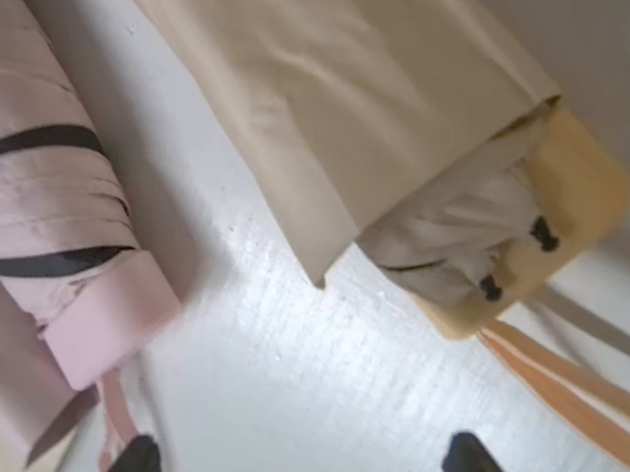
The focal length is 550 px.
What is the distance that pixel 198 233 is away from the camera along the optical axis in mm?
181

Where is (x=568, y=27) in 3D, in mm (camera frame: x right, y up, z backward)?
(60, 46, -127)

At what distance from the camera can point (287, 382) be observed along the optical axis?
18.1 centimetres

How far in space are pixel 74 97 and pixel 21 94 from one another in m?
0.02

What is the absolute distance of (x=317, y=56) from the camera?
0.11 meters

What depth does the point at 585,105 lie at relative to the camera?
0.426ft

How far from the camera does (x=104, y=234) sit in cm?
17.1

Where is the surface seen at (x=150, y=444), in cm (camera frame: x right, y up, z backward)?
(-2.8, -3.2, -9.7)

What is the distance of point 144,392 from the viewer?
20.7cm

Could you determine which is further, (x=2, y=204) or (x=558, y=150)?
(x=2, y=204)

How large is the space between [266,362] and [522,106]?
0.11 meters

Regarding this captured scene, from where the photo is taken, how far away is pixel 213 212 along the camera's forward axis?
0.18m

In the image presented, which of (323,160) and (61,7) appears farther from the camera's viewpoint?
(61,7)

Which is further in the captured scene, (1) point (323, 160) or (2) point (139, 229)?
(2) point (139, 229)

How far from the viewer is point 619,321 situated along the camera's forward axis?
0.459ft

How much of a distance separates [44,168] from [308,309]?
9.1 centimetres

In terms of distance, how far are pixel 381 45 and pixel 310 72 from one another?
1.5 cm

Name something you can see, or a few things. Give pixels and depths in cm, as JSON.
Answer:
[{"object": "cream folded umbrella", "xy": [460, 222], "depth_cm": 11.2}]
